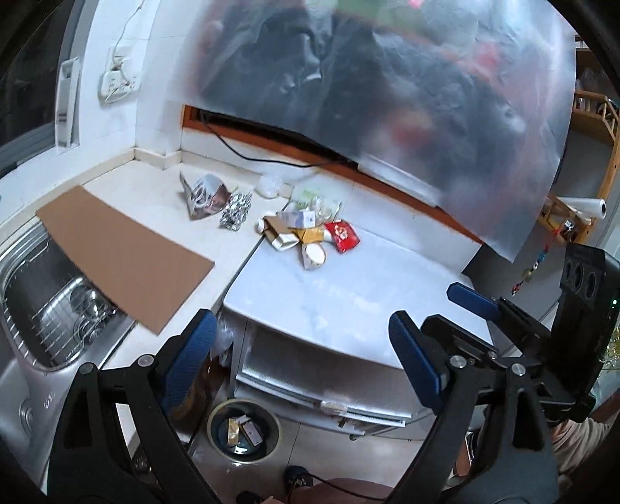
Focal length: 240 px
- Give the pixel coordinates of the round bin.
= 243,430
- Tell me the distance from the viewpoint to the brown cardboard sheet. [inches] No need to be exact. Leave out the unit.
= 14
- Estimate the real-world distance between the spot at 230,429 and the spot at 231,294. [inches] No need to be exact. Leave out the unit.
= 29
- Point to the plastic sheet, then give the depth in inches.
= 388,89, 17in
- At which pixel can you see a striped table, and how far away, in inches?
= No striped table in this image.
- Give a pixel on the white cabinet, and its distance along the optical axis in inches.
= 322,372, 19in
